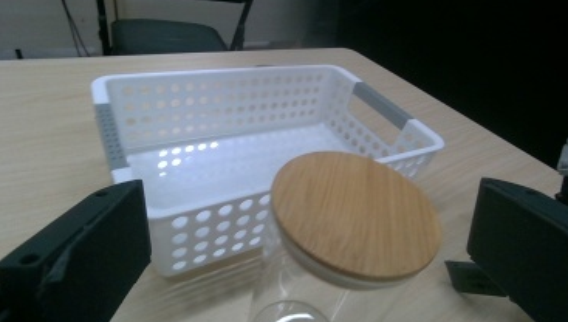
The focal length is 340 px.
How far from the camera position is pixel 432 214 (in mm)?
136

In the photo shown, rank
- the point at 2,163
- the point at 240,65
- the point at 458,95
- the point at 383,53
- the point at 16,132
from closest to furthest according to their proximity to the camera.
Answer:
the point at 2,163, the point at 16,132, the point at 240,65, the point at 458,95, the point at 383,53

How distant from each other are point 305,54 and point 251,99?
317 mm

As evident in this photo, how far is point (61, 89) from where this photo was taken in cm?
39.1

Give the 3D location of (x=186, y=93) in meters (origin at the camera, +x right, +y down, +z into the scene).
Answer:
(-0.094, -0.065, 0.323)

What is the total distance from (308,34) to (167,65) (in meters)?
1.68

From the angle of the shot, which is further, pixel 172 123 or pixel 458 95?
pixel 458 95

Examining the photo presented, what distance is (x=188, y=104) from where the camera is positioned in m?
0.33

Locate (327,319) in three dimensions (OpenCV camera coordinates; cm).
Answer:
(1.6, 6.0, 12.6)

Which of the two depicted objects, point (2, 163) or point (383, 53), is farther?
point (383, 53)

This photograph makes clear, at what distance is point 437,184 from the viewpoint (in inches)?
14.87

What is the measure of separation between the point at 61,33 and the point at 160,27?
16.83 inches

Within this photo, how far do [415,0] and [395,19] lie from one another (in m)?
0.11

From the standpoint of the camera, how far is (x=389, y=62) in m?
1.35

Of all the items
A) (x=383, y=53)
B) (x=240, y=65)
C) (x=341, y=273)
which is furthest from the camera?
(x=383, y=53)

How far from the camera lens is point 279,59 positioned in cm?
59.9

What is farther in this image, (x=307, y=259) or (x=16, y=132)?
(x=16, y=132)

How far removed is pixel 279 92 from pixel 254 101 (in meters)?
0.03

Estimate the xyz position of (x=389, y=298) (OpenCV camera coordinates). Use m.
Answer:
(0.038, 0.050, 0.121)

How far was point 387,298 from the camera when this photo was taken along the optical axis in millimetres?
120

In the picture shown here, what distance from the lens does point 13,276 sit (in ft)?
0.17

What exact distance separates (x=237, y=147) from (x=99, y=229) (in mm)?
295

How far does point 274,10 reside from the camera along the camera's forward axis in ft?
6.07
